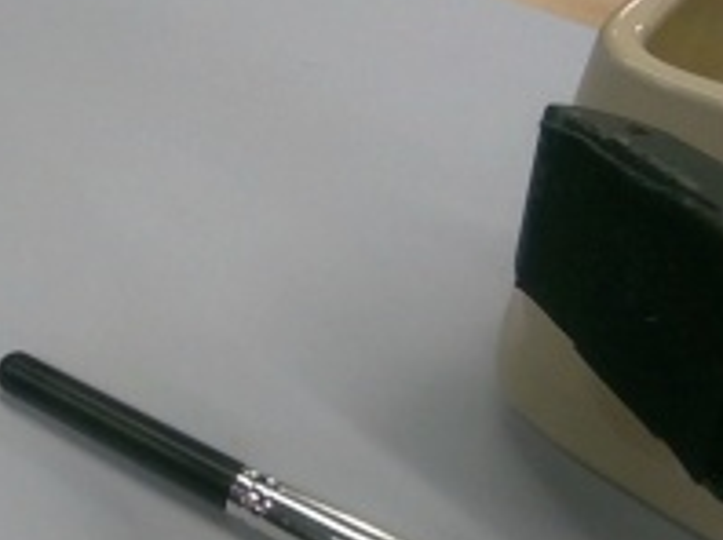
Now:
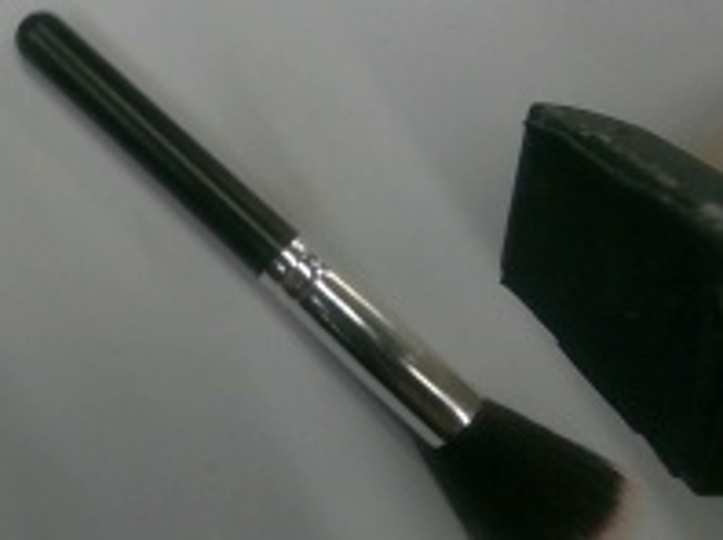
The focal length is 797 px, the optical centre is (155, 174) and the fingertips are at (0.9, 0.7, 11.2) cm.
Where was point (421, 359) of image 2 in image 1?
[375, 536]
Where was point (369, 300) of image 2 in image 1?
[322, 501]
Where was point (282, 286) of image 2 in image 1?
[244, 508]
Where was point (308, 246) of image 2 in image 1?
[259, 472]
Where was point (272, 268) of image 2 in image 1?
[232, 494]
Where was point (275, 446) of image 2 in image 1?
out of view
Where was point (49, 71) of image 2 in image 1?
[23, 392]
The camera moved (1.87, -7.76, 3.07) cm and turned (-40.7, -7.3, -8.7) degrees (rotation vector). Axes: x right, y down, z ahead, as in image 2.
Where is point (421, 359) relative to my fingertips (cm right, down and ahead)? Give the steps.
In image 1: (375, 536)
Lens distortion: small
With the camera's turn undone = (375, 536) rotated by (40.7, 7.3, 8.7) degrees = (460, -18)
Shift in y = -18 − 359 = -377 px
Pixels from centre = -18 − 174 = -192 px
Depth = (focal length × move down − pixels from centre × move ahead) ÷ shift = (797 × (-7.76) − (-192) × 3.07) ÷ (-377) = (-6184.72 − (-589.44)) ÷ (-377) = -5595.28 ÷ (-377) = 14.8 cm
Right of the camera = (x − centre x) × depth ÷ focal length = (421 − 155) × 14.8 ÷ 797 = 4.9 cm
Down from the camera = (y − centre y) × depth ÷ focal length = (359 − 174) × 14.8 ÷ 797 = 3.4 cm
Offset = (right, down, depth) − fingertips = (4.9, 3.4, 14.8) − (0.9, 0.7, 11.2) = (4.0, 2.7, 3.6) cm
Between the fingers? no
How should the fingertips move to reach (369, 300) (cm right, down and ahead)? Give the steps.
In image 1: (322, 501)
Lens distortion: small
With the camera's turn undone = (322, 501) rotated by (40.7, 7.3, 8.7) degrees = (419, -58)
Shift in y = -58 − 300 = -358 px
Pixels from centre = -58 − 174 = -232 px
Depth = (focal length × move down − pixels from centre × move ahead) ÷ shift = (797 × (-7.76) − (-232) × 3.07) ÷ (-358) = (-6184.72 − (-712.24)) ÷ (-358) = -5472.48 ÷ (-358) = 15.3 cm
Right of the camera = (x − centre x) × depth ÷ focal length = (369 − 155) × 15.3 ÷ 797 = 4.1 cm
Down from the camera = (y − centre y) × depth ÷ focal length = (300 − 174) × 15.3 ÷ 797 = 2.4 cm
Offset = (right, down, depth) − fingertips = (4.1, 2.4, 15.3) − (0.9, 0.7, 11.2) = (3.2, 1.7, 4.1) cm
Between the fingers? no
